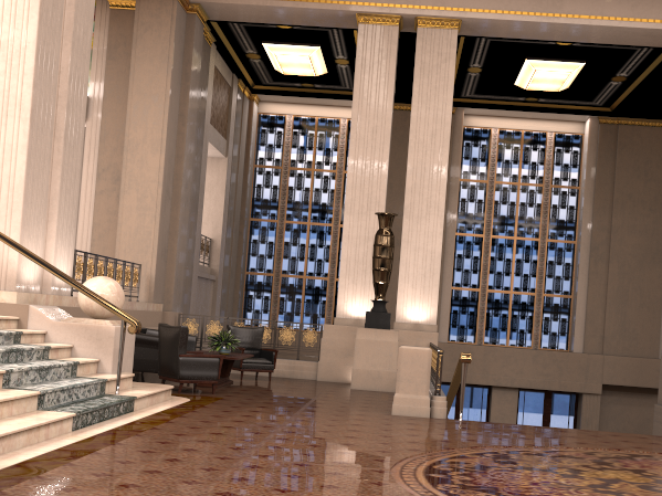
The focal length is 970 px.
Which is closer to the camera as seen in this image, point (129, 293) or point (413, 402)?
point (413, 402)

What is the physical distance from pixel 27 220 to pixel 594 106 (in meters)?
15.8

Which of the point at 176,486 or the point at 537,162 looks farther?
the point at 537,162

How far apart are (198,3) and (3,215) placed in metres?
7.77

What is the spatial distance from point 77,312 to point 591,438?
6435 mm

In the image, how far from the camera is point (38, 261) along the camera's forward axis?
9.81 m

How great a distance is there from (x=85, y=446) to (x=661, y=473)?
15.2 feet

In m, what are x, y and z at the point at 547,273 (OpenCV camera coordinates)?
(5.31, 0.63, 23.72)

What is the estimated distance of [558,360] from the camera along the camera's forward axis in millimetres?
22573

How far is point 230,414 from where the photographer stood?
996cm

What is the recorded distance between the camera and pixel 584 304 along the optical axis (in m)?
23.0

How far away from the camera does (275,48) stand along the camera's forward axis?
65.0ft

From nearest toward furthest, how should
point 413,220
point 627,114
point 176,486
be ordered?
point 176,486 < point 413,220 < point 627,114

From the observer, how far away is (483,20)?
55.2ft

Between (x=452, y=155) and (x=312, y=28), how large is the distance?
20.4 ft

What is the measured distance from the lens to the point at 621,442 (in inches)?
396

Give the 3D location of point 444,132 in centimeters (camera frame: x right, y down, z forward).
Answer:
(196, -198, 1677)

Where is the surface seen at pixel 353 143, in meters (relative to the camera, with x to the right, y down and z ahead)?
(0.38, -1.80, 16.87)

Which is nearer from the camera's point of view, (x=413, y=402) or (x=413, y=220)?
(x=413, y=402)

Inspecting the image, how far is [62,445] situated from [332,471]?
196cm

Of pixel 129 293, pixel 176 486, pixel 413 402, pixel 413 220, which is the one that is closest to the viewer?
pixel 176 486

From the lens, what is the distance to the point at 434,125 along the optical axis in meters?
16.8

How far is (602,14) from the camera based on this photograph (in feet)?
54.3
